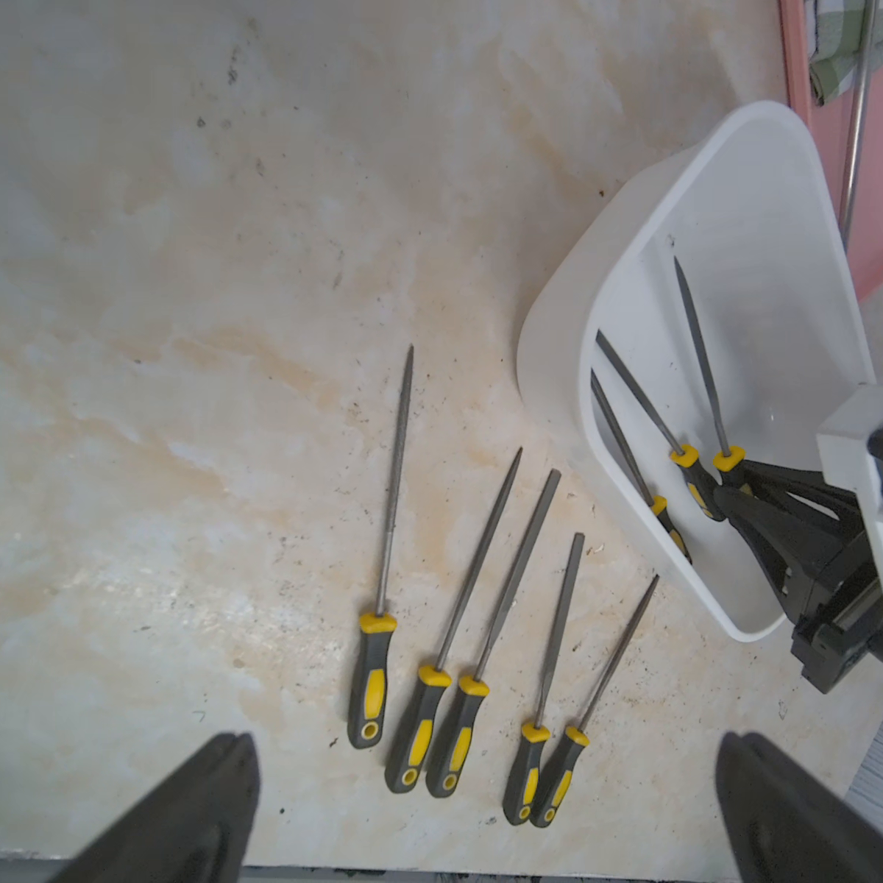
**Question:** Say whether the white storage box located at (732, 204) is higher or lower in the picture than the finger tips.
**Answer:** Higher.

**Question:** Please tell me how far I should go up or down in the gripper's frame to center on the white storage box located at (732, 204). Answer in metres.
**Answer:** 0.085 metres up.

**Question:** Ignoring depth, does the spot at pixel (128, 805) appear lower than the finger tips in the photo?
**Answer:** Yep.

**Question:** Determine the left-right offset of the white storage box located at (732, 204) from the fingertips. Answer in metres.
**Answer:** 0.132 metres to the right.

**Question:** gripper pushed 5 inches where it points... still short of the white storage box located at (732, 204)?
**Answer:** Yep.

